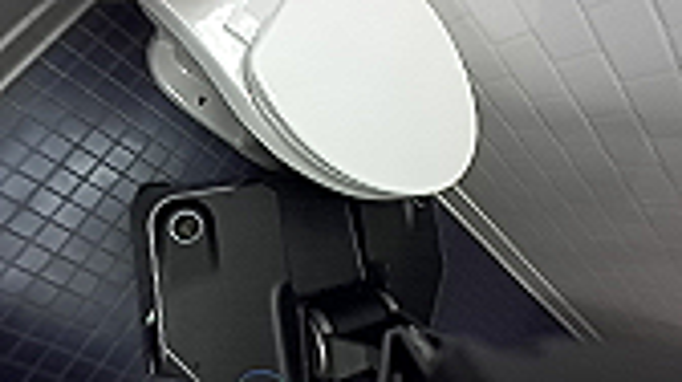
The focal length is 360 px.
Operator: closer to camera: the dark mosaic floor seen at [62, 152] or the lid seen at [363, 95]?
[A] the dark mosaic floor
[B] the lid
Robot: B
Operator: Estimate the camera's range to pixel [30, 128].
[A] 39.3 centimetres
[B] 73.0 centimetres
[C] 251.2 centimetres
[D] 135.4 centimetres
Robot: B
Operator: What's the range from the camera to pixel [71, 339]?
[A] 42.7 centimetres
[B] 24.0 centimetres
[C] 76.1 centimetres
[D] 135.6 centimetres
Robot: C
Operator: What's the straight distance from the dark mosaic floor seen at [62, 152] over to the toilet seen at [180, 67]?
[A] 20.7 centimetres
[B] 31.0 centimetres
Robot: B
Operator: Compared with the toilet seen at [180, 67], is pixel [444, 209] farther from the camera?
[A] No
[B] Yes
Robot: B
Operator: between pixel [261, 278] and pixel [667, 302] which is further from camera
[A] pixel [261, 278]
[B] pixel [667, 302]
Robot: B
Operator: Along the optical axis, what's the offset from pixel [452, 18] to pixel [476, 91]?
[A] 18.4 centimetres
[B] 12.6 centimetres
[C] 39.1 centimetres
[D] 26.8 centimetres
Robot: B
